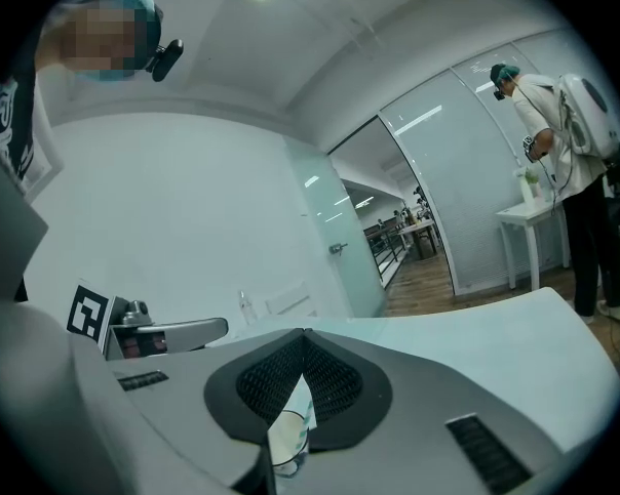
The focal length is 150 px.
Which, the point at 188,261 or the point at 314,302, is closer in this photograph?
the point at 188,261

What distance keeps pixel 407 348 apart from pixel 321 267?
3.557 feet

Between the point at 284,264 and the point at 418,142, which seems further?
the point at 418,142

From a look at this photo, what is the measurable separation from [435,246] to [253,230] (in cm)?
419.0

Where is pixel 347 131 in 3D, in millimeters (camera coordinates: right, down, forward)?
(496, -1518, 1734)

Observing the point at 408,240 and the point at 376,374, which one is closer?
the point at 376,374

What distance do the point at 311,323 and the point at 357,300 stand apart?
0.96 meters

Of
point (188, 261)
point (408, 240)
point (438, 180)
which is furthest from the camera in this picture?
point (408, 240)

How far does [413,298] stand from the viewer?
1.77 metres

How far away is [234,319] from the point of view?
0.77 metres

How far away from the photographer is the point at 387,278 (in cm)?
272.0

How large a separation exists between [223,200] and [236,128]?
84.8 centimetres

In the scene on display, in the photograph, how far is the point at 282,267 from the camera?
1081mm

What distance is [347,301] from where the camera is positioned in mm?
1316

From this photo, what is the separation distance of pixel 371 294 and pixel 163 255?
179.9cm

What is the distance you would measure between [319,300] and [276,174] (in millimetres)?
1166

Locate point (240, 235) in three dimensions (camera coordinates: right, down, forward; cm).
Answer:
(-44.4, -8.0, 94.0)

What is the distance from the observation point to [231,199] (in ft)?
3.15

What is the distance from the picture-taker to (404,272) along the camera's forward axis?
2830 millimetres

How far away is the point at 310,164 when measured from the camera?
5.276 ft

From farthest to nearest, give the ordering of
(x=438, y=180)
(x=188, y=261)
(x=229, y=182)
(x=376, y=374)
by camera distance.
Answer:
(x=438, y=180) > (x=229, y=182) > (x=188, y=261) > (x=376, y=374)

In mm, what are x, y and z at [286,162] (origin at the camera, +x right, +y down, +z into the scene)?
(-234, -877, 1468)

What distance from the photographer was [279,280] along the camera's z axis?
3.392 feet
